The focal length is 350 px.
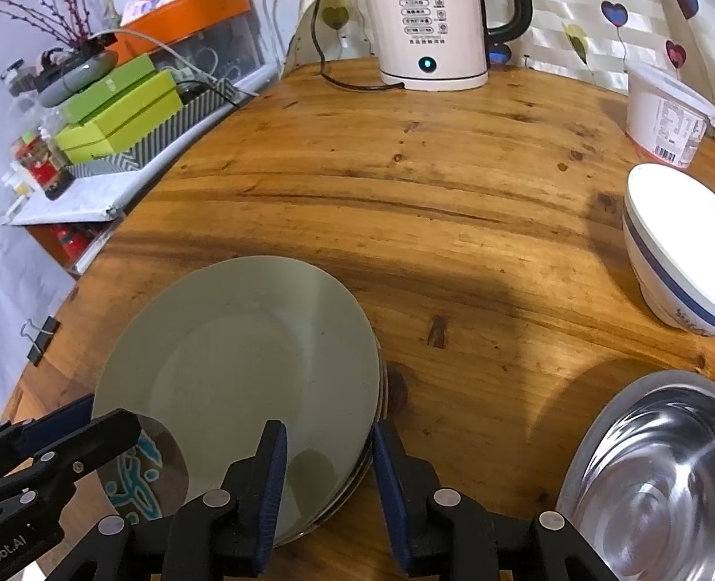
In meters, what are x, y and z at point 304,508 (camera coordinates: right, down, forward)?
(-0.018, 0.076, 0.105)

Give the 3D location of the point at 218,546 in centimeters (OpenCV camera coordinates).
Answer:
(-2.8, 5.2, 5.4)

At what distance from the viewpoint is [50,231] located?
0.73 m

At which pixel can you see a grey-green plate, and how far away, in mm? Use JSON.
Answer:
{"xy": [234, 363], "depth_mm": 155}

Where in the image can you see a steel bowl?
[664, 501]

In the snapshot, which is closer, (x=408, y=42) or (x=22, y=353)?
(x=22, y=353)

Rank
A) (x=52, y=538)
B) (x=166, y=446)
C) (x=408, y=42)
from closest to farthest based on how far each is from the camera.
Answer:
(x=52, y=538) < (x=166, y=446) < (x=408, y=42)

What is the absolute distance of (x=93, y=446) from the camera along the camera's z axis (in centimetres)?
10.3

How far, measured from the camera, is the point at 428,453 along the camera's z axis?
0.14 m

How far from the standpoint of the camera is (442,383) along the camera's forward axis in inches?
6.26

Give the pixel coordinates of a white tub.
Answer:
[667, 117]

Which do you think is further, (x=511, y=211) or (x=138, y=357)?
(x=511, y=211)

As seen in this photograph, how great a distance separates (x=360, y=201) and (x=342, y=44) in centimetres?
50.8

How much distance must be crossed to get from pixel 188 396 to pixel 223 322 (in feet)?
0.14

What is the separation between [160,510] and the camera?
112mm

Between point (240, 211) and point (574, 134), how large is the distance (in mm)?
331

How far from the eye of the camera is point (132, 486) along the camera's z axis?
0.12 meters

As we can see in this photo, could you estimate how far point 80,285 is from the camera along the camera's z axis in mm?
272

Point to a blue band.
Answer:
(669, 283)

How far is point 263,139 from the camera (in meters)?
0.35

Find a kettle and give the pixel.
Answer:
(426, 19)
